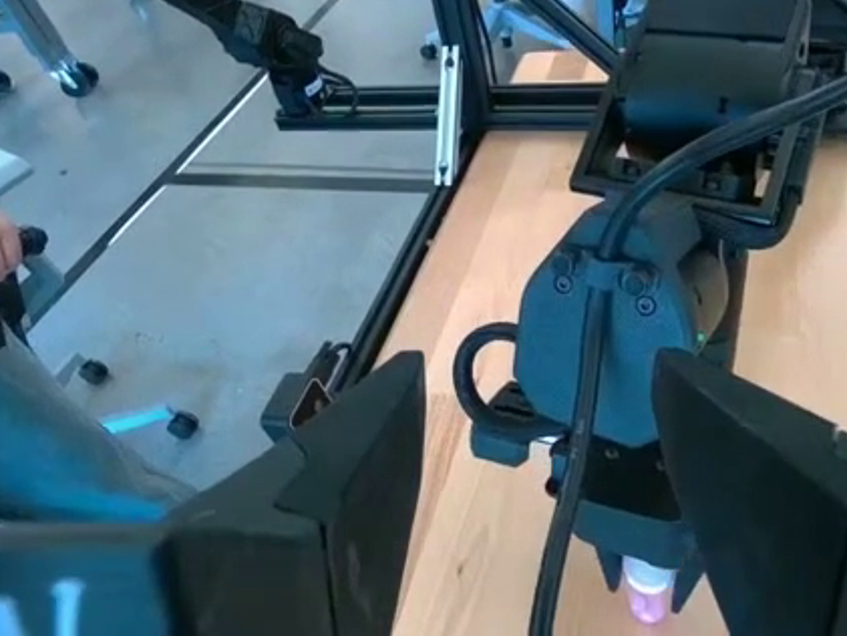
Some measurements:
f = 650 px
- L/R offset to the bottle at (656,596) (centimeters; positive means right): +8.1
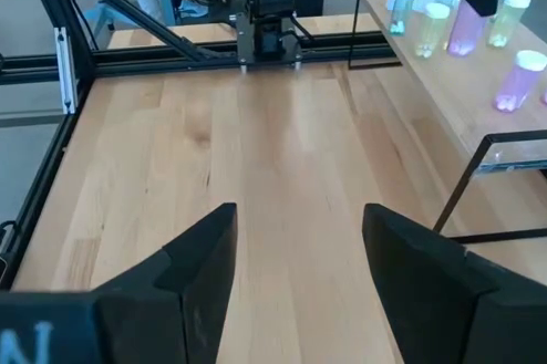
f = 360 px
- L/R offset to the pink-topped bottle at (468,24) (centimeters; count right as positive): +17.5
